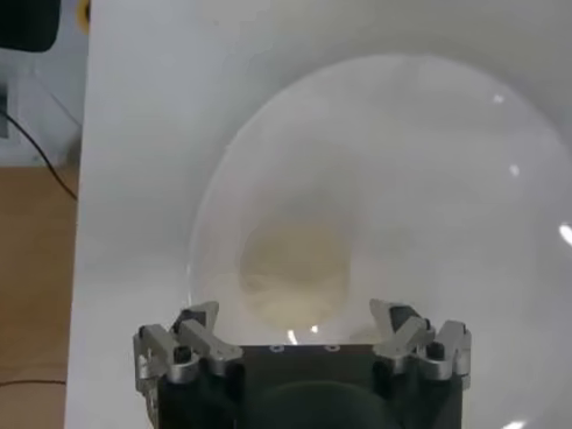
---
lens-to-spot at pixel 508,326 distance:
305 millimeters
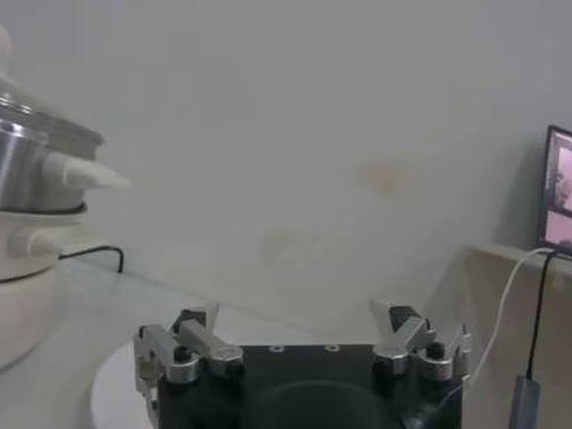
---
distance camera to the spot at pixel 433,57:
717 millimeters
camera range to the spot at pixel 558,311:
506 millimeters
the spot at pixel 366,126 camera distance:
710 millimeters
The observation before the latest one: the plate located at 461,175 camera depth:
297 millimeters
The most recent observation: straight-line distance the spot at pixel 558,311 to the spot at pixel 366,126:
411 millimeters
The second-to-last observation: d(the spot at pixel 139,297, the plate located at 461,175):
256 millimeters
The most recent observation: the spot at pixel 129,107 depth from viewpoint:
677 millimeters
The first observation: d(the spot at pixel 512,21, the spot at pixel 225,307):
306 millimeters
